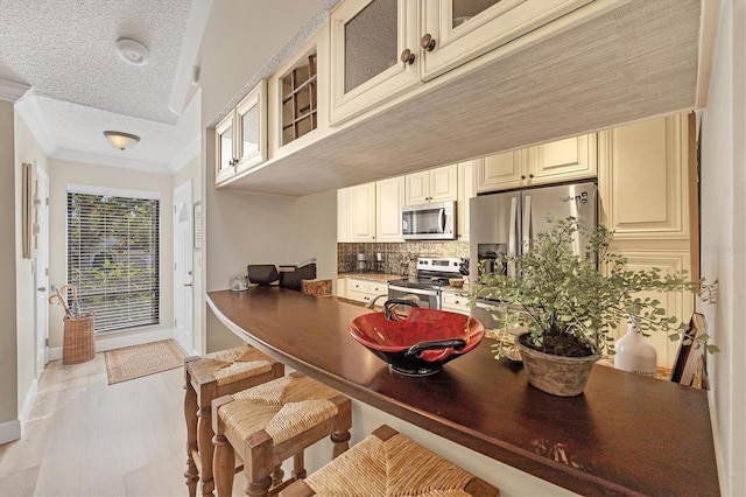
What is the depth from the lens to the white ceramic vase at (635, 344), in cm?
81.5
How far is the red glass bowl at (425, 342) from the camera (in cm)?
90.5
